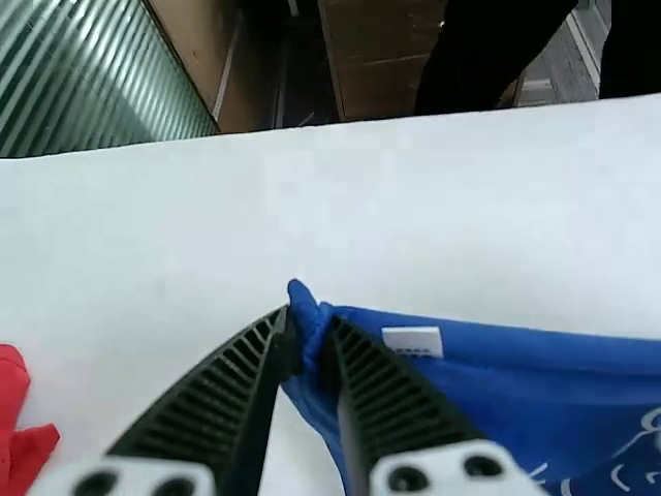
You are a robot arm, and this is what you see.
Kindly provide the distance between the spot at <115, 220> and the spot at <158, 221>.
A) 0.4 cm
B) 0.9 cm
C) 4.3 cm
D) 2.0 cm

C

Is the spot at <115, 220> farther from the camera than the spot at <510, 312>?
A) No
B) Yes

B

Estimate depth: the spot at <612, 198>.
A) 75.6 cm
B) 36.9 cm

B

